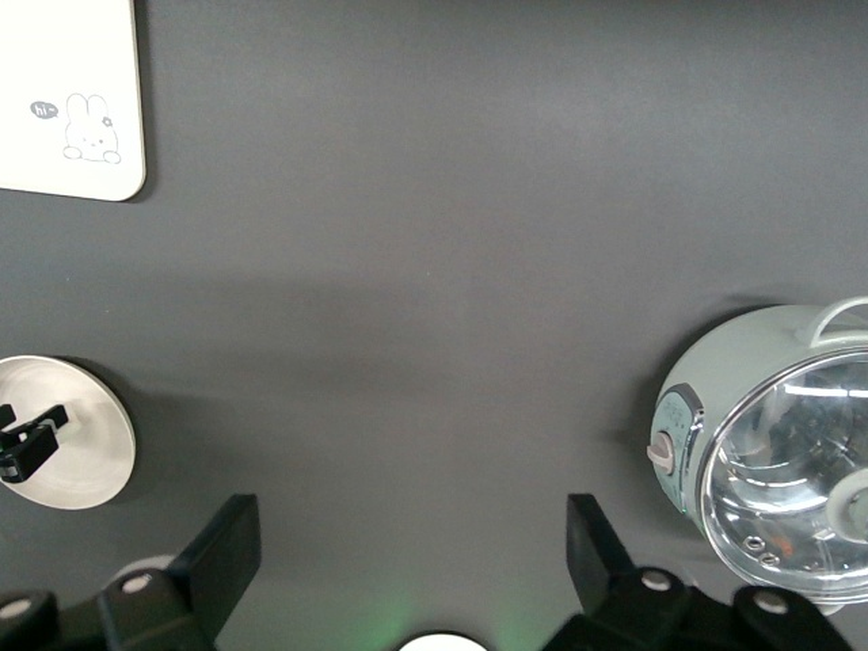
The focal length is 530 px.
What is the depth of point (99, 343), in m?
0.59
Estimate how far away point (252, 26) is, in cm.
47.6
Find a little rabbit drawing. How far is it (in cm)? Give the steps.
Position in the image: (91, 139)
Opposite edges: (91, 160), (95, 95)
Apparent size = sqrt((95 - 91)**2 + (160 - 95)**2) = 65 px
Physical size ~ 6.2 cm
Distance from the camera = focal length * physical size / apparent size = 530 * 6.2 / 65 = 50.6 cm
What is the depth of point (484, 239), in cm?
52.1
